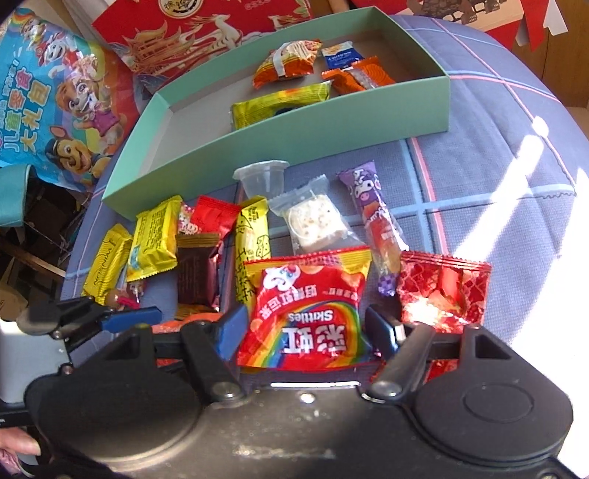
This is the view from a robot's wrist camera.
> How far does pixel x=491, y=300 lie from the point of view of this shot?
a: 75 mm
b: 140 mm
b
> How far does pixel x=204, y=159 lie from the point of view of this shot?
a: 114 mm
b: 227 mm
b
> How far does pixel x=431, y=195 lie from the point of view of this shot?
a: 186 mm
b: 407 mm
a
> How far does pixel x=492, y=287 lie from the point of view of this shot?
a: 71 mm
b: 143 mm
b
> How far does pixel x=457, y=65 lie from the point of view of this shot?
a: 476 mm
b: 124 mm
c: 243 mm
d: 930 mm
c
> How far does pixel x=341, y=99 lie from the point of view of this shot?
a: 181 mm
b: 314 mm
a
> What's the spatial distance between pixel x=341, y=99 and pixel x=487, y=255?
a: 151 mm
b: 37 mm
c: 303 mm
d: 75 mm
a
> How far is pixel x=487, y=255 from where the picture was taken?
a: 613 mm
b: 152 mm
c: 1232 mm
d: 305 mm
b
